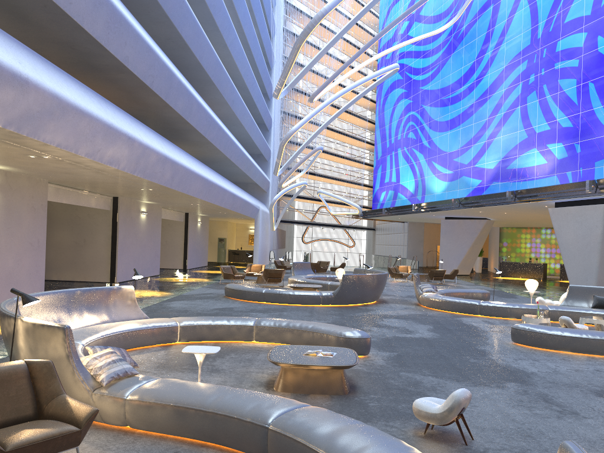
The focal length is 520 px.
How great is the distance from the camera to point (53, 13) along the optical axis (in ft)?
37.9

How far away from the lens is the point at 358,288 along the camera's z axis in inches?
624

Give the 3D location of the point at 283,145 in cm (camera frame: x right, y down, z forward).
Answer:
(-102, -541, 2877)

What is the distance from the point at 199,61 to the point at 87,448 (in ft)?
57.5

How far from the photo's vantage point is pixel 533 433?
5353mm

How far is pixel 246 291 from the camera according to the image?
1600 cm

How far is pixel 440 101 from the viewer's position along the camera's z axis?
115 ft

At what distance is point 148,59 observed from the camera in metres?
13.5

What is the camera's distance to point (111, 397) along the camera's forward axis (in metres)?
4.99

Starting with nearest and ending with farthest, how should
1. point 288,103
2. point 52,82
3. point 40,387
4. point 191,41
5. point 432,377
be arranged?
point 40,387
point 432,377
point 52,82
point 191,41
point 288,103

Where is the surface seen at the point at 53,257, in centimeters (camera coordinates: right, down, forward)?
(-994, 52, 2091)

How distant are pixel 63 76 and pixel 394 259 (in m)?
47.6

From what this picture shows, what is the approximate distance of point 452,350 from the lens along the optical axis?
31.4 ft

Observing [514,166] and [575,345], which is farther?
[514,166]

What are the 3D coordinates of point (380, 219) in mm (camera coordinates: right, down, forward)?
(7211, -2257, 47876)

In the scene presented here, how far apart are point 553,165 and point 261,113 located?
68.6ft

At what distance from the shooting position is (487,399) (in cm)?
652

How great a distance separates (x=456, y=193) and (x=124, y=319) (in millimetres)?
27294

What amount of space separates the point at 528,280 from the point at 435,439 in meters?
12.7

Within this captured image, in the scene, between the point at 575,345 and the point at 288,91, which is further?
the point at 288,91

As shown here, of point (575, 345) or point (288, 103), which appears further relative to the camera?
point (288, 103)

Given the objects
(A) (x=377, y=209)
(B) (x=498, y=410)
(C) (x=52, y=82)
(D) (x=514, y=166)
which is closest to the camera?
(B) (x=498, y=410)

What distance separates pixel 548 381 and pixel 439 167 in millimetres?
28929
